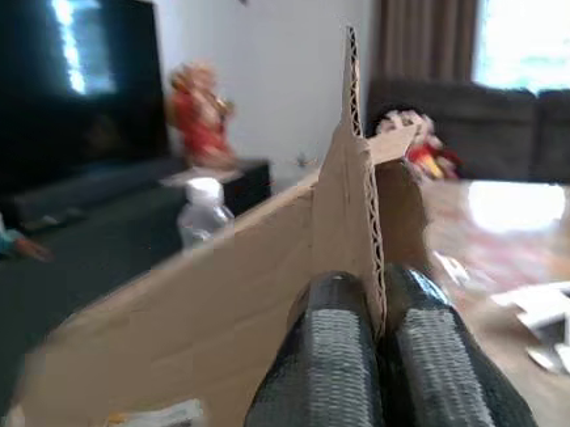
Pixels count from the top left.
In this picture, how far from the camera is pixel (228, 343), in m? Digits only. 0.145
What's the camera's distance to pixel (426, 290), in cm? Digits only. 7.9
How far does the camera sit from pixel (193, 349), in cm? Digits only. 15.3
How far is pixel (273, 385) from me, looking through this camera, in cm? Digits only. 6.3
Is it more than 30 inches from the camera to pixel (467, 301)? Nope.
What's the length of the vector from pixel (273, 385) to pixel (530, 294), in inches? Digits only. 19.1
